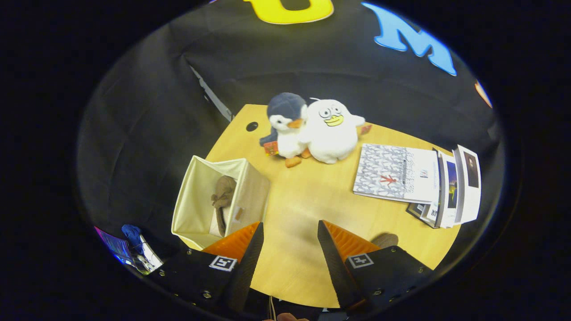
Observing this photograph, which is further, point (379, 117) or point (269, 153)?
point (379, 117)

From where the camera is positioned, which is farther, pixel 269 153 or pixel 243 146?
pixel 243 146

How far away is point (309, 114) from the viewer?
34.5 cm

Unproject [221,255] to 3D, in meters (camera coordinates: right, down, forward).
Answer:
(-0.048, 0.072, 0.076)

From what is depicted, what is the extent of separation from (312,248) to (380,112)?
612mm

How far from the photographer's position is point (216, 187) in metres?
0.447

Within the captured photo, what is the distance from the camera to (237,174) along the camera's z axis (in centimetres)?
39.6

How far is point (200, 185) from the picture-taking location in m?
0.397

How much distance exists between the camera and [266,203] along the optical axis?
43.0 cm

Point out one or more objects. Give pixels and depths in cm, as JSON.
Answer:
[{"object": "open storage box", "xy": [196, 218], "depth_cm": 36.6}]

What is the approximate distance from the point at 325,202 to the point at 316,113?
27.7 cm

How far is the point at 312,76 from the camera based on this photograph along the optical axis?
0.467 m

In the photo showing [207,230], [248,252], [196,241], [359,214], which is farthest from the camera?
[207,230]

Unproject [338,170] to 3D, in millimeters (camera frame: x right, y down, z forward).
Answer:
(150, 16, 430)

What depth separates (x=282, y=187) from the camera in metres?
0.446

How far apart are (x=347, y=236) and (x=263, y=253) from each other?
1.211ft

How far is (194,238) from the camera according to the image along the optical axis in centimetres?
28.3

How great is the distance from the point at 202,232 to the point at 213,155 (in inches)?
14.75
